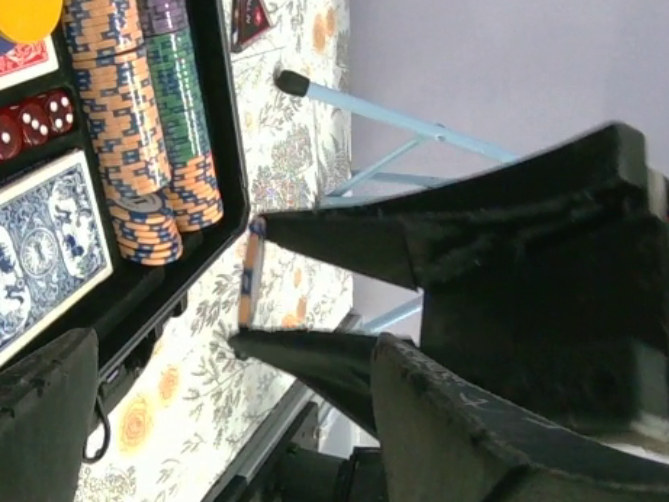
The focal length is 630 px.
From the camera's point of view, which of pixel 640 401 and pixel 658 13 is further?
pixel 658 13

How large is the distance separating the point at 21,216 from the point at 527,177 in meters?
0.192

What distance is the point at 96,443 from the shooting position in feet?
1.122

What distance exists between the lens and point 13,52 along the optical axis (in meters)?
0.234

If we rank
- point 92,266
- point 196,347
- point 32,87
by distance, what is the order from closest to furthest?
point 32,87 < point 92,266 < point 196,347

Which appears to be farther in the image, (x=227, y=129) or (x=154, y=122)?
(x=227, y=129)

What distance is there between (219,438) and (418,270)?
321 mm

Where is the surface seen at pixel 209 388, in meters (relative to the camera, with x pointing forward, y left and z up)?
(0.474, 0.098, -0.107)

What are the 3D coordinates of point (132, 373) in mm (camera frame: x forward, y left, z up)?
(336, 113, -69)

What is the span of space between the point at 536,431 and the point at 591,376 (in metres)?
0.083

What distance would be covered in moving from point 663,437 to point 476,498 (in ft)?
0.313

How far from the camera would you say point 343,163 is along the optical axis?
2.515 feet

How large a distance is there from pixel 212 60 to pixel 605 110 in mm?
525

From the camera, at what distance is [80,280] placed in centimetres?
28.1

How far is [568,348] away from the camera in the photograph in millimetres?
176

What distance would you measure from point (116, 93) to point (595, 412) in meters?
0.229

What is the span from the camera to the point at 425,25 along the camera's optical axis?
29.64 inches

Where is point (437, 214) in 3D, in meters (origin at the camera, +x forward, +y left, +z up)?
(0.206, -0.032, 0.012)

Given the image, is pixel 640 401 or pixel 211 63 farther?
pixel 211 63

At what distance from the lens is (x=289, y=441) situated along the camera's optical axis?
2.040 ft

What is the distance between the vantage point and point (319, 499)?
58.5 cm

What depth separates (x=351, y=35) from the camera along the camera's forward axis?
0.770m

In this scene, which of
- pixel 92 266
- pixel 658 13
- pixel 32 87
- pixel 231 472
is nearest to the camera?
pixel 32 87
